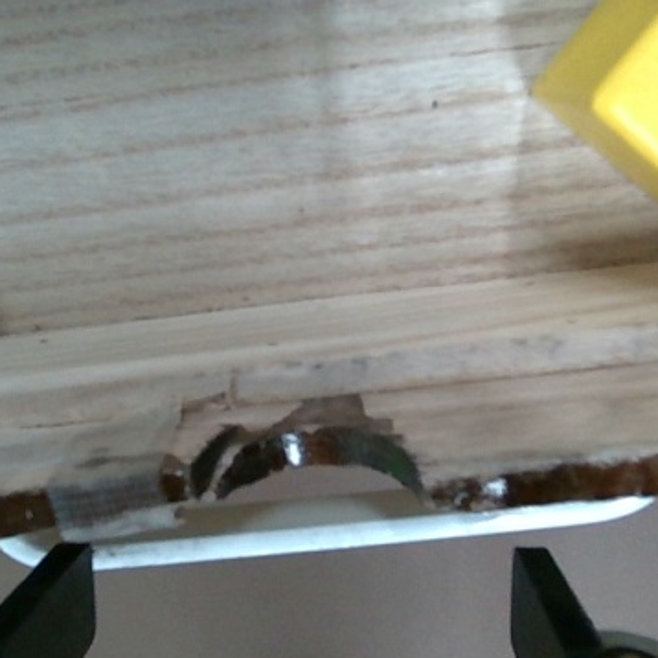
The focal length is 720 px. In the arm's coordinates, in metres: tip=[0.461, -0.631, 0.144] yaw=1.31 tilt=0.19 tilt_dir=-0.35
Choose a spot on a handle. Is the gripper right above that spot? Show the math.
Handle: at (324, 532)
Spot straight below the gripper: (305, 560)
Error right in the picture ≈ 0.005 m
Error up in the picture ≈ 0.008 m
Picture right, in the arm's axes = (cos(yaw), sin(yaw)) = (cos(1.31), sin(1.31)) = (0.258, 0.966)
Picture up, in the arm's axes = (-sin(yaw), cos(yaw)) = (-0.966, 0.258)
Move = error right × picture right + error up × picture up = 0.005 × (0.258, 0.966) + 0.008 × (-0.966, 0.258) = (-0.006, 0.007) m
Target = tip + move = (0.461, -0.631) + (-0.006, 0.007) = (0.455, -0.624) m
Length of the move = √((-0.006)² + 0.007²) = 0.009 m
Lined up (within 0.02 m)? 0.009 < 0.02, so yes
